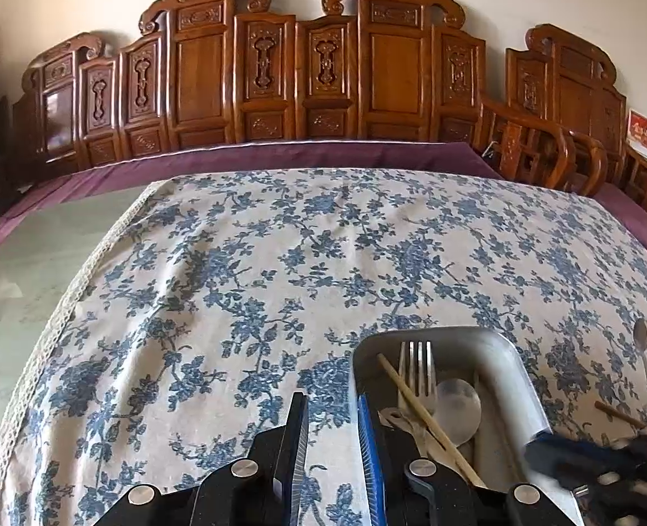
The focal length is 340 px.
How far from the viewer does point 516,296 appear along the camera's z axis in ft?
1.10

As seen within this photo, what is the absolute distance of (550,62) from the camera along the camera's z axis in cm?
100.5

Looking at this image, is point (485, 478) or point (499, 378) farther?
point (499, 378)

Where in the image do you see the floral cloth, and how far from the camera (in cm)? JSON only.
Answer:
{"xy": [279, 274], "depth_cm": 36.5}

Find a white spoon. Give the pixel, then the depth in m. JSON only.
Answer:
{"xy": [458, 404], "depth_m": 0.212}

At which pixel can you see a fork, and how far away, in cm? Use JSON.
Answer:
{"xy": [416, 371], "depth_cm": 22.5}

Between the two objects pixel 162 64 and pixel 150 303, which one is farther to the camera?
pixel 162 64

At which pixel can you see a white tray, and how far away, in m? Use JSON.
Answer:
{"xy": [512, 363], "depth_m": 0.211}

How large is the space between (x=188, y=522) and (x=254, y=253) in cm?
34.8

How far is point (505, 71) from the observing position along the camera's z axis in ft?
3.52

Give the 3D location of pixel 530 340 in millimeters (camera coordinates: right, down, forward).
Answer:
(204, 69, 286)

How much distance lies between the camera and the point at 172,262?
1.241ft

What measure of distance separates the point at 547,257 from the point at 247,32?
120.0 cm

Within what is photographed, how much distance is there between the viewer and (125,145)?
3.823 ft

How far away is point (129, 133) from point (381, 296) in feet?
4.28

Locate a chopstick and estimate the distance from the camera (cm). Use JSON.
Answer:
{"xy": [618, 414], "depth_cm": 20.6}

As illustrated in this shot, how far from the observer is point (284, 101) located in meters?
1.13

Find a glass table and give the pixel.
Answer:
(19, 285)

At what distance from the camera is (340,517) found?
16.8 centimetres

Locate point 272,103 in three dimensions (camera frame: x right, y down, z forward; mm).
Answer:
(-185, -583, 1135)

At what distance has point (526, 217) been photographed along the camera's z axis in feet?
1.64

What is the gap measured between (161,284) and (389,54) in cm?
113.9

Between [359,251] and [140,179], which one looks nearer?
[359,251]
